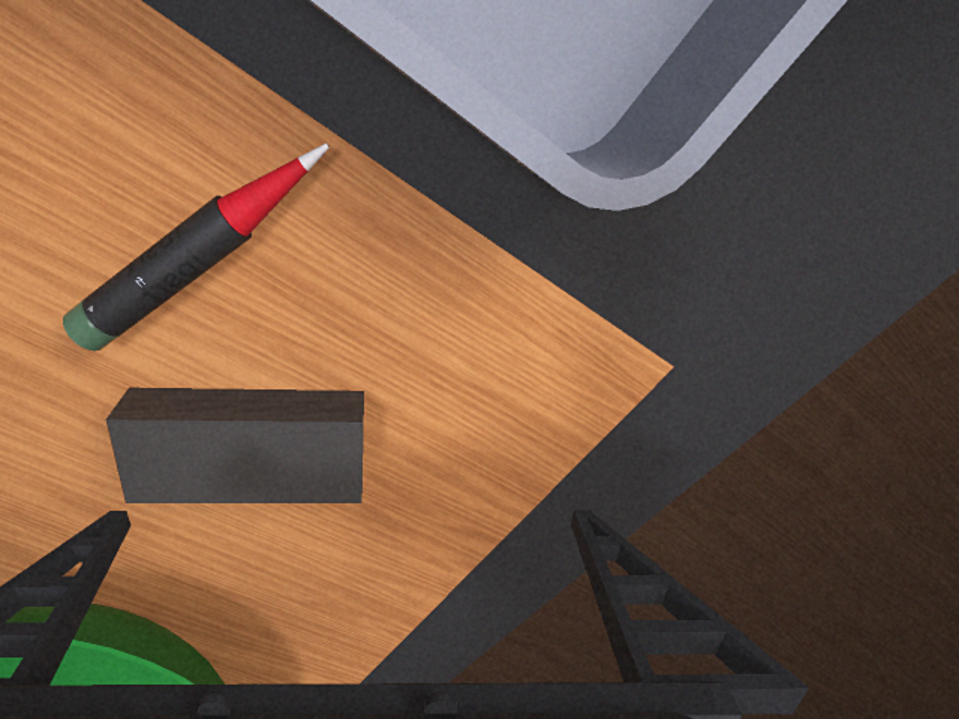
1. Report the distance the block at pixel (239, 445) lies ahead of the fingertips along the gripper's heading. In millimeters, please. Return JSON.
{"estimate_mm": 50}
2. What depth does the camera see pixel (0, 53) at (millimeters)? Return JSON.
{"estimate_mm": 146}
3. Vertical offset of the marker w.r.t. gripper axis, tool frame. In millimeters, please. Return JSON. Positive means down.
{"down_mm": -43}
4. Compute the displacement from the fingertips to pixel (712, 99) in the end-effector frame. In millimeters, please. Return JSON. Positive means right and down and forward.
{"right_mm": 80, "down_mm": -85, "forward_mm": 40}
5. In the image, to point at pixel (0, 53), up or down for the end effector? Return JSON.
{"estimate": "up"}
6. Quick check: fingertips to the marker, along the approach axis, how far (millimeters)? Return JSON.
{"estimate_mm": 57}
